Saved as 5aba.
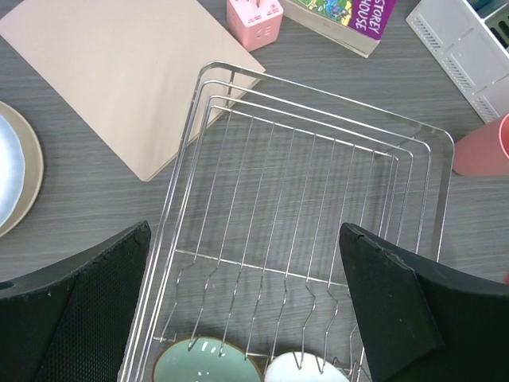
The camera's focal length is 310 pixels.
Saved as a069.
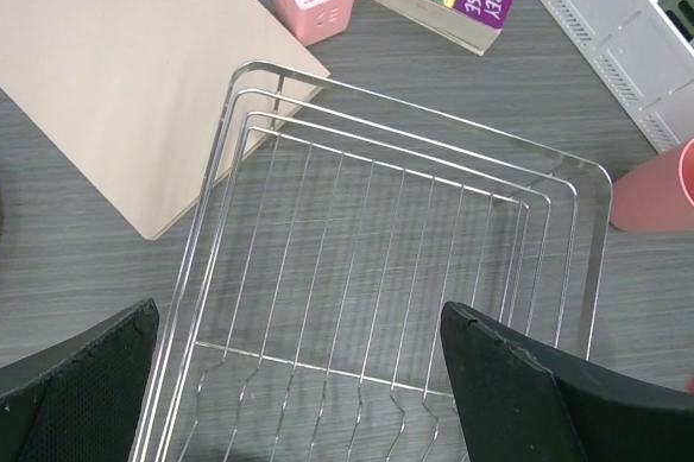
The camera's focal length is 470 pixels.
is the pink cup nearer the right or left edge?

right

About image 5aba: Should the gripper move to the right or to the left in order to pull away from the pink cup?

left

